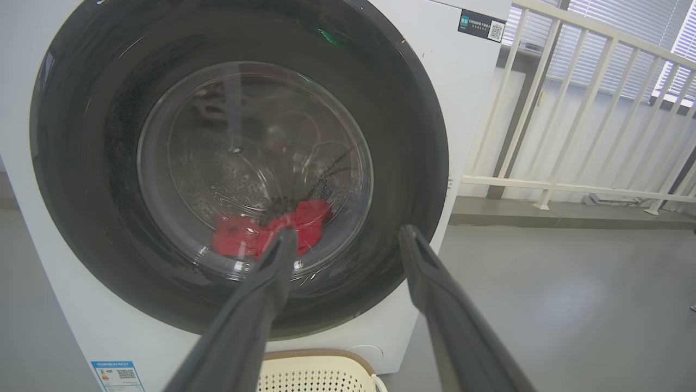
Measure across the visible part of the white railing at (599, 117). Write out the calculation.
True size ~ 90.8 cm
Edge pixels: (577, 195), (624, 33)
Size in the image = sqrt((624 - 577)**2 + (195 - 33)**2) = 169 px
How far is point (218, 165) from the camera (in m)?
0.409
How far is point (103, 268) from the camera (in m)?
0.321
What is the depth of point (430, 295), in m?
0.072
